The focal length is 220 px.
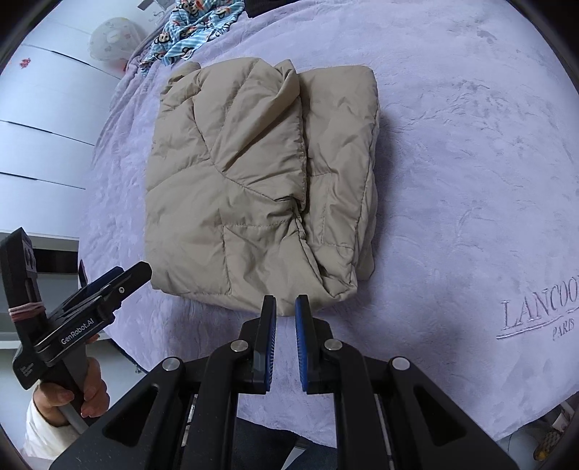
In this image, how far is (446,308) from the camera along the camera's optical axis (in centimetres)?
15.6

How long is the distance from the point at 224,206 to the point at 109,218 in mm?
345

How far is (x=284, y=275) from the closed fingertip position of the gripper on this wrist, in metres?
0.034

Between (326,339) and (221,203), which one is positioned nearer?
(326,339)

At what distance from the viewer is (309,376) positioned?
66mm

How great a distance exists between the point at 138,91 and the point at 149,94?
0.201 meters

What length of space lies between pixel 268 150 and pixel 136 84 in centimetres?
73.9

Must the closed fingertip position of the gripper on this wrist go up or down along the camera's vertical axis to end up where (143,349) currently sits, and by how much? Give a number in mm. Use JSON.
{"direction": "down", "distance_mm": 120}

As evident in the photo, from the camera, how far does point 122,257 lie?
11.57 inches

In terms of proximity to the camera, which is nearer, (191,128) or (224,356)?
(224,356)

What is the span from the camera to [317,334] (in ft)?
0.290

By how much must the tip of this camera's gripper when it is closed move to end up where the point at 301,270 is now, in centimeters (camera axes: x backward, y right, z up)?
(-2.4, 1.1, 2.1)

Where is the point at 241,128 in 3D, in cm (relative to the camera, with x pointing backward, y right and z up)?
(-17.9, -3.8, 10.8)

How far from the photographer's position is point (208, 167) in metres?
0.188

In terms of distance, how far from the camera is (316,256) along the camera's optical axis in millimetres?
156

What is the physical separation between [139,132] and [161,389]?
0.485 m

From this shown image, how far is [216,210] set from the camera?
0.184m

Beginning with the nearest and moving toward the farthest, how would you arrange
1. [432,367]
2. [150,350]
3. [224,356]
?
[224,356] → [432,367] → [150,350]

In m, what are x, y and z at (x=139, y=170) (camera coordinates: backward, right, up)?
(-0.303, -0.241, 0.129)

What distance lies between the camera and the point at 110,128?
1.604ft

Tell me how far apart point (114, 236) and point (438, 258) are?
0.472 m

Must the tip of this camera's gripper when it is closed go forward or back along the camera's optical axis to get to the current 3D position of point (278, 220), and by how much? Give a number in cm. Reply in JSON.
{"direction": "forward", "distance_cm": 3.5}

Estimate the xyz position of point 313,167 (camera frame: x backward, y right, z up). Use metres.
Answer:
(-0.168, 0.024, 0.063)

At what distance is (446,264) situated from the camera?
16.1 cm

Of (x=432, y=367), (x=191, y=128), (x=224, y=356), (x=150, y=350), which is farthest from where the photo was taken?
(x=150, y=350)

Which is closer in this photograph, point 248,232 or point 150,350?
point 248,232

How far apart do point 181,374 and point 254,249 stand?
0.382 ft
